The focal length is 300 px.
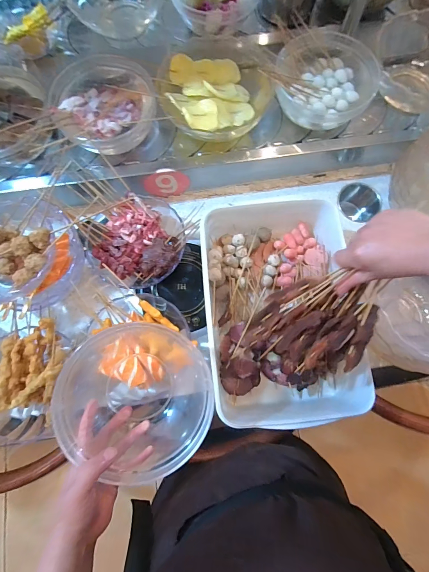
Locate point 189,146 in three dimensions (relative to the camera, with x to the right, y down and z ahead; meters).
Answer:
(-0.055, -0.303, 0.650)

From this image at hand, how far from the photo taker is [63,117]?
1.809 ft

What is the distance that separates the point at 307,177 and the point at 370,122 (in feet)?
0.54

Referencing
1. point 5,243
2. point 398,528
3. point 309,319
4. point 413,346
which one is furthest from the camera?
point 398,528

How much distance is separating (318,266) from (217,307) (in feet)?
0.71

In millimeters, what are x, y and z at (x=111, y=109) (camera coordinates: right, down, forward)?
(-198, -341, 580)

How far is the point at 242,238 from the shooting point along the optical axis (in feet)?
2.00

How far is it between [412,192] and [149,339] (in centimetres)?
53.5

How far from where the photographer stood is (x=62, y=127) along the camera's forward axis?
54.5 centimetres

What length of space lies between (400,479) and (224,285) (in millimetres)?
1156

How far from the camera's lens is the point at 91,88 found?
0.59 metres

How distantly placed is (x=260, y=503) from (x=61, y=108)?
0.69 meters

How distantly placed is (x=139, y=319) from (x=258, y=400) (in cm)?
27.1

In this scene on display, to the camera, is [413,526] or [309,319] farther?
[413,526]

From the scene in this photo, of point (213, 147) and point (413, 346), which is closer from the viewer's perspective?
point (413, 346)

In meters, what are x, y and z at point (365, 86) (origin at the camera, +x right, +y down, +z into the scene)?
(0.305, -0.403, 0.606)

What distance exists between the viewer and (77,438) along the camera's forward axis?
0.41 m

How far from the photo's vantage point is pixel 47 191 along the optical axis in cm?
52.9

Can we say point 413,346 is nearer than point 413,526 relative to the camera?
Yes

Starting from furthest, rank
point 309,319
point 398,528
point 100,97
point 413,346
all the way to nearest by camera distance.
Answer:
point 398,528 → point 100,97 → point 413,346 → point 309,319

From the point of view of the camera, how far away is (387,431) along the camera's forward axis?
1154 mm

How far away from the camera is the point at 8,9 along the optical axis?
66.2 cm

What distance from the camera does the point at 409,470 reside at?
1.16m
